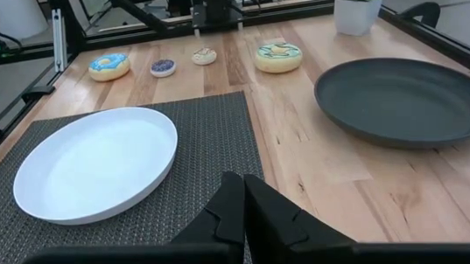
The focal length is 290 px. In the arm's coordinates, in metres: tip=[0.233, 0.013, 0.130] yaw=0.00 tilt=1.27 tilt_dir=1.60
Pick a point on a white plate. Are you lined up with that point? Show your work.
White plate: at (98, 164)
Where the gripper would land, going straight down: below the image
Offset right in the image ≈ -0.174 m
Offset up in the image ≈ 0.184 m
Image right, in the arm's axes = (cos(yaw), sin(yaw)) = (cos(0.00), sin(0.00)) = (1.000, 0.000)
Image up, in the arm's axes = (-sin(yaw), cos(yaw)) = (0.000, 1.000)
Move = offset right * image right + offset up * image up = -0.174 * (1.000, 0.000) + 0.184 * (0.000, 1.000) = (-0.174, 0.184) m
Target = tip + move = (0.233, 0.013) + (-0.174, 0.184) = (0.059, 0.197) m
Distance to move = sqrt((-0.174)^2 + 0.184^2) = 0.253 m
Lined up (within 0.02 m)? 0.253 >= 0.02, so no
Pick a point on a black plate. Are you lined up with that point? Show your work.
Black plate: at (405, 103)
Where the gripper would land, going straight down: below the image
Offset right in the image ≈ 0.223 m
Offset up in the image ≈ 0.241 m
Image right, in the arm's axes = (cos(yaw), sin(yaw)) = (cos(0.00), sin(0.00)) = (1.000, 0.000)
Image up, in the arm's axes = (-sin(yaw), cos(yaw)) = (0.000, 1.000)
Move = offset right * image right + offset up * image up = 0.223 * (1.000, 0.000) + 0.241 * (0.000, 1.000) = (0.223, 0.241) m
Target = tip + move = (0.233, 0.013) + (0.223, 0.241) = (0.456, 0.254) m
Distance to move = sqrt(0.223^2 + 0.241^2) = 0.328 m
Lined up (within 0.02 m)? 0.328 >= 0.02, so no
